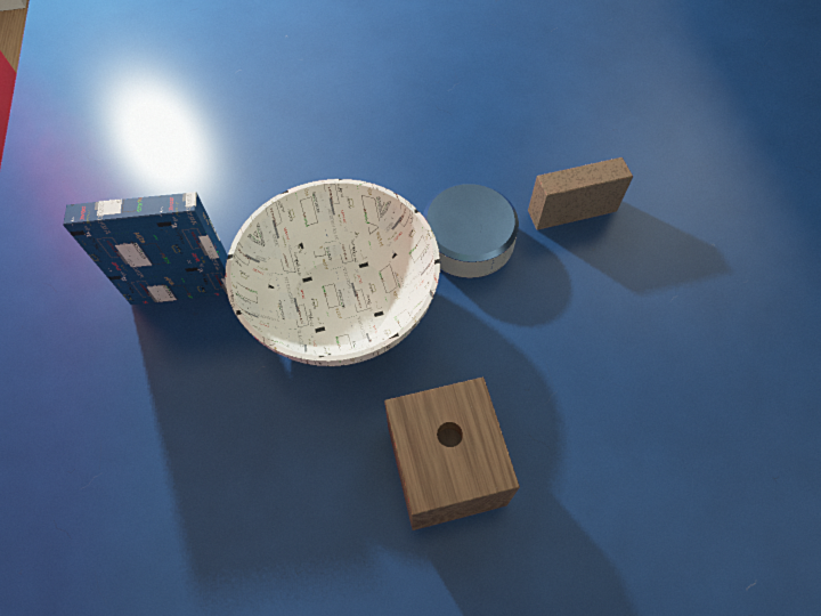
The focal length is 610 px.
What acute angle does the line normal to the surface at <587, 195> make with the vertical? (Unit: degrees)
90 deg

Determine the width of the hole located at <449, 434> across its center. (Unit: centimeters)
1.8 cm

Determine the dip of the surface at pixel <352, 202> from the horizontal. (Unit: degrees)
68 deg

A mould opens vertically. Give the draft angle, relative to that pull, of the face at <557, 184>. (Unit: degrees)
90 deg

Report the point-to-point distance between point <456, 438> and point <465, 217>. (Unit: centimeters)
20.3 cm

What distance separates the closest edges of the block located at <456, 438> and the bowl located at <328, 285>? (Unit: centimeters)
3.6 cm

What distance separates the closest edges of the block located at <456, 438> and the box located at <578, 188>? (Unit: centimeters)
18.4 cm

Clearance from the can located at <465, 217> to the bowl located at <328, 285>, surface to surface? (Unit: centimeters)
1.6 cm

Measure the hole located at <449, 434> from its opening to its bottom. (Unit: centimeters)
1.6 cm

